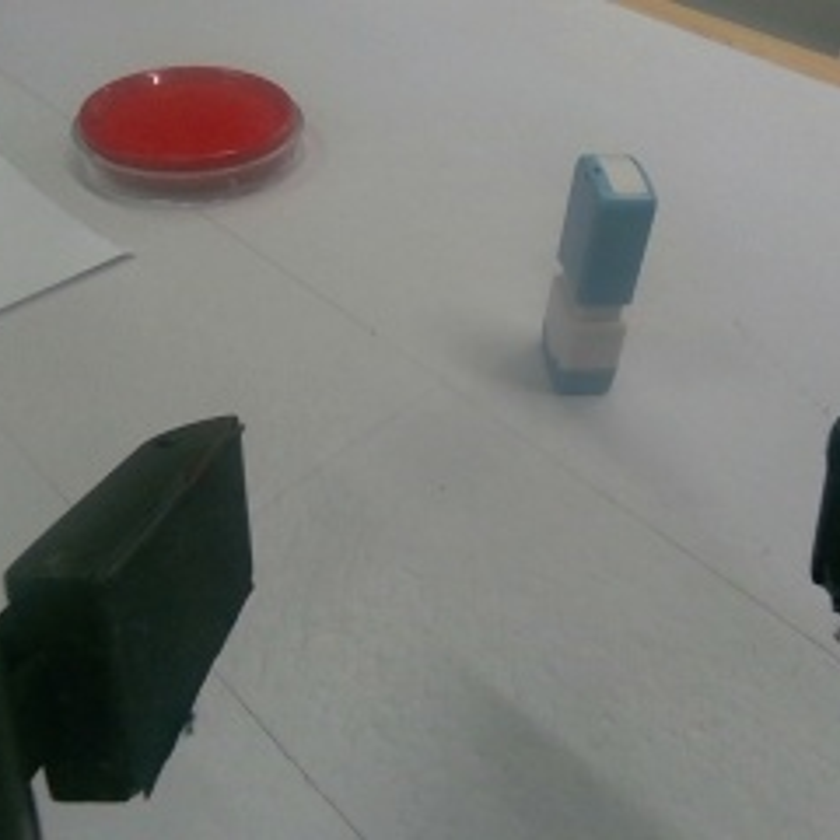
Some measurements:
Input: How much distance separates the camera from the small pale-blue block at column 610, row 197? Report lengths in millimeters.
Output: 171 mm
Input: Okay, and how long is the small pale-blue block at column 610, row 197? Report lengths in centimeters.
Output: 3.6 cm
